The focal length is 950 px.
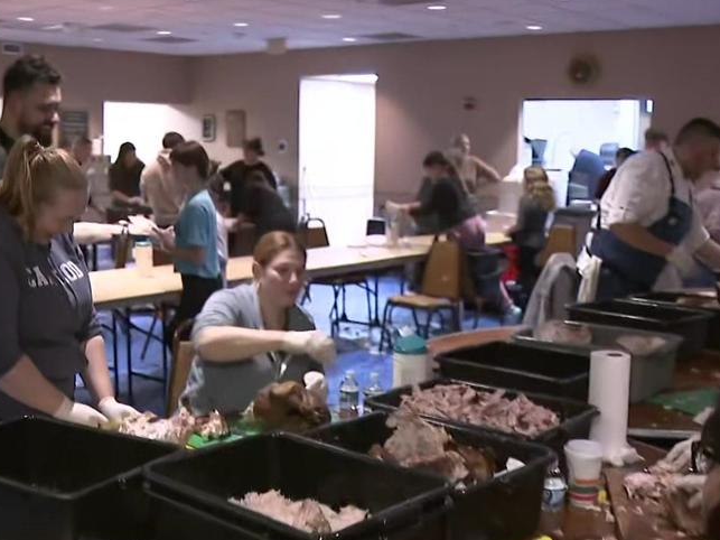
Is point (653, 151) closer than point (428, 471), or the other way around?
point (428, 471)

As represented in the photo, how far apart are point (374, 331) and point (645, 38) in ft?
14.9

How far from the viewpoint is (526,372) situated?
8.18 ft

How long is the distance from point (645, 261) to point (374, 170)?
26.1 feet

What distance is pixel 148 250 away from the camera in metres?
5.47

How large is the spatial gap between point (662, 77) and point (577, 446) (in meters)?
8.37

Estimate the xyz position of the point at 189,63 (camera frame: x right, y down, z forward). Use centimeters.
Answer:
(-238, -289, 1320)

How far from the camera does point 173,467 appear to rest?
58.4 inches

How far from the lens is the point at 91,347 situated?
232cm

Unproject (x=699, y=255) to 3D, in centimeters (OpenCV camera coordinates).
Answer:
(144, -6, 419)

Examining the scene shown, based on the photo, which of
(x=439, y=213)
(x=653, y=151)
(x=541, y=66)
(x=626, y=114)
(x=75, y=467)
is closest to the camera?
(x=75, y=467)

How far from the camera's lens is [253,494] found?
159 cm

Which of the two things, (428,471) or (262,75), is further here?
(262,75)

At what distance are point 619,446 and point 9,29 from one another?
9125 millimetres

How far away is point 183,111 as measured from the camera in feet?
44.5

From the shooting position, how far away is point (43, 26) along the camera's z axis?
9.32m

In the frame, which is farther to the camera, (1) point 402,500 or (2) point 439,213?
(2) point 439,213

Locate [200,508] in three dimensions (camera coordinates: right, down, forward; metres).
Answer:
(-0.23, 0.34, 1.35)

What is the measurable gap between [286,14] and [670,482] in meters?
7.08

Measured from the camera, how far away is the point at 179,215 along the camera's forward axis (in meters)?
4.54

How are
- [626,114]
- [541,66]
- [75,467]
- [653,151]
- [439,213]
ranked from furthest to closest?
[626,114]
[541,66]
[439,213]
[653,151]
[75,467]

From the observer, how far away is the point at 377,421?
1869 millimetres

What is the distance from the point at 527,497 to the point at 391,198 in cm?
1003
